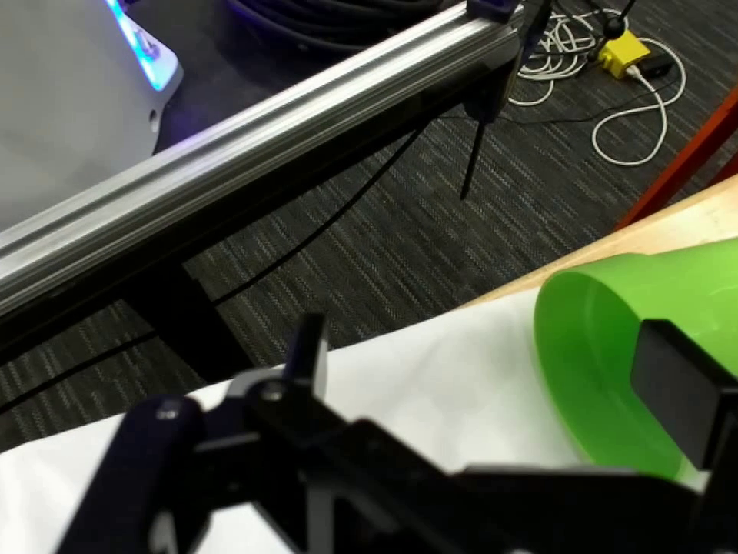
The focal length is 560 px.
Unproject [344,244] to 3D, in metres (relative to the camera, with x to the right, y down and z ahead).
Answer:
(-0.065, -0.086, 1.487)

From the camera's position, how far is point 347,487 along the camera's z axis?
0.278 ft

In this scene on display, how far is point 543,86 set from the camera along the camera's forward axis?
169.8 cm

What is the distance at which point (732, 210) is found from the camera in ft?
1.01

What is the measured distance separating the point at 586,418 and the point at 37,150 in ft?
0.94

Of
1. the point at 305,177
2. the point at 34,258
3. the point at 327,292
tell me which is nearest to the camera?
the point at 34,258

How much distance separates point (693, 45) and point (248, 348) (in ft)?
5.43

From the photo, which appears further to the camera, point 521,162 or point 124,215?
point 521,162

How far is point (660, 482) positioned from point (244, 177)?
26.0cm

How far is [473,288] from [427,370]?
119.9cm

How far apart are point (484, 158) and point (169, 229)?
139.5 cm

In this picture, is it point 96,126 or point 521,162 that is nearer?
point 96,126

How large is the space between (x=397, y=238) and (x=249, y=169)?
119.7cm

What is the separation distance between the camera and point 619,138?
5.313 feet

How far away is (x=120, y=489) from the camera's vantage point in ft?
0.28

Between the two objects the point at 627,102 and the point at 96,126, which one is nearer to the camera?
the point at 96,126

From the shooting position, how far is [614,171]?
1.58 metres

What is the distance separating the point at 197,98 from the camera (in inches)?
13.67

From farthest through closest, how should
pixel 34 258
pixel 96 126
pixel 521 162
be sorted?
1. pixel 521 162
2. pixel 96 126
3. pixel 34 258

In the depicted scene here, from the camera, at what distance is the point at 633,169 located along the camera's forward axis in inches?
62.00

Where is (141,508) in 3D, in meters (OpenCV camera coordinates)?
(-0.033, 0.034, 0.083)

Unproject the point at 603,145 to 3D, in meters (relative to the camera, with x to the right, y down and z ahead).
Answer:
(0.675, -0.380, 1.610)

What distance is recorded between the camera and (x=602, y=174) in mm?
1571
